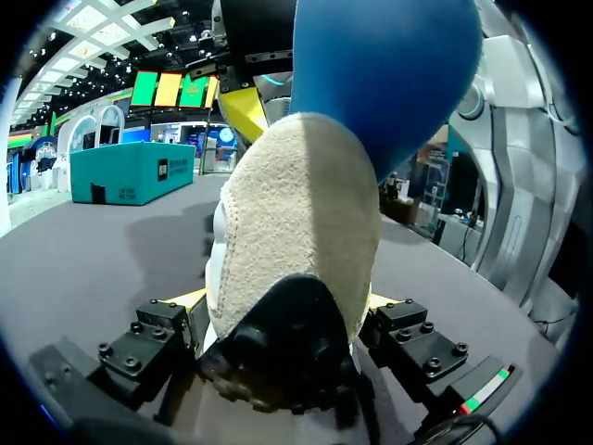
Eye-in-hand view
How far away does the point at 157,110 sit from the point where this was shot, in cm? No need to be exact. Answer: around 439 cm
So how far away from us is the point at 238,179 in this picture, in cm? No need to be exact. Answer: around 7 cm
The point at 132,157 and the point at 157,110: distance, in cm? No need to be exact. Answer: around 658 cm
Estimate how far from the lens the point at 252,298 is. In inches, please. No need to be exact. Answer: around 2 in
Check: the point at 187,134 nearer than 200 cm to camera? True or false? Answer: false
